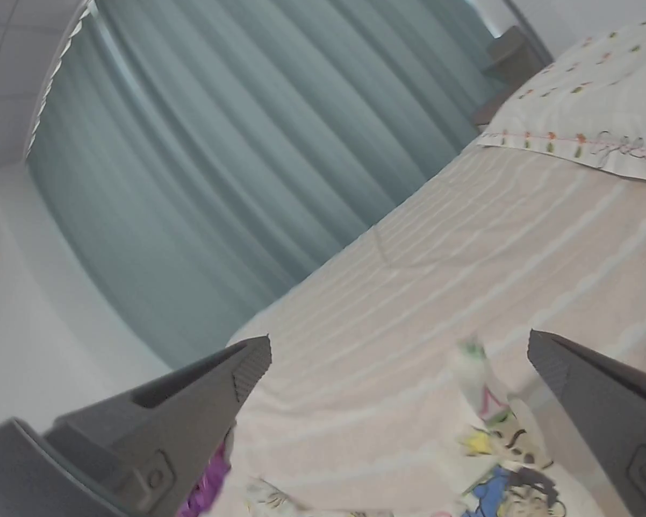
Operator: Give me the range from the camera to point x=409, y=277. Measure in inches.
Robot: 20.3
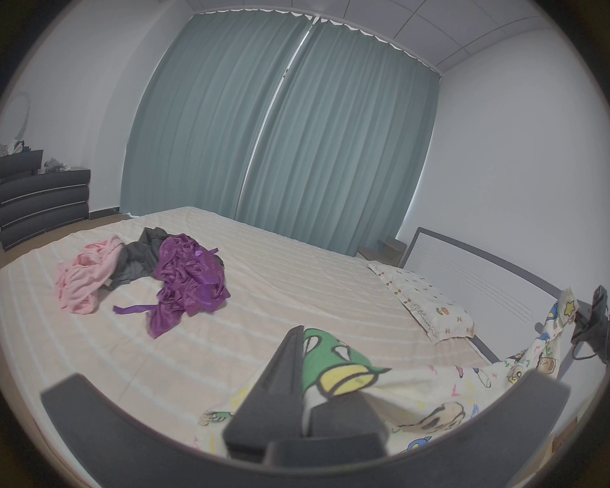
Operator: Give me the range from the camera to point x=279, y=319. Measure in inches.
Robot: 17.2
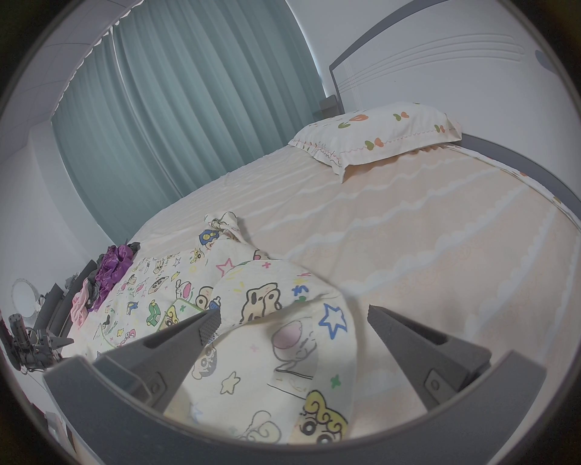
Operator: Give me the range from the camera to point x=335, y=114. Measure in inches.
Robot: 38.3
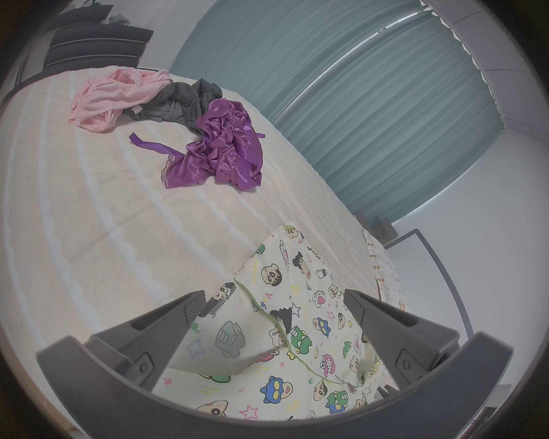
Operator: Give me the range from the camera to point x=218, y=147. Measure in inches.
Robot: 10.6
